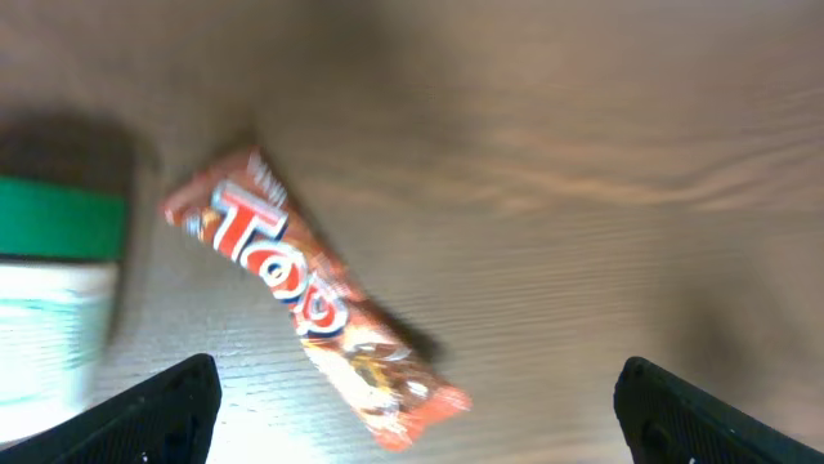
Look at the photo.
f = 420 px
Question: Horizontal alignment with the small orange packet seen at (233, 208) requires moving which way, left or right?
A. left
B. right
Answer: A

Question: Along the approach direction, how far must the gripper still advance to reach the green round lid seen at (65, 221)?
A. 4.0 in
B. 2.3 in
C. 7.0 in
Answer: B

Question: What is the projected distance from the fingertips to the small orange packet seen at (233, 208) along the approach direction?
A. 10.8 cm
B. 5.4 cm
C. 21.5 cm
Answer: A

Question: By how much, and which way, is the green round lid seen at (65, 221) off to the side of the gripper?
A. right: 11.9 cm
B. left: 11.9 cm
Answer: B

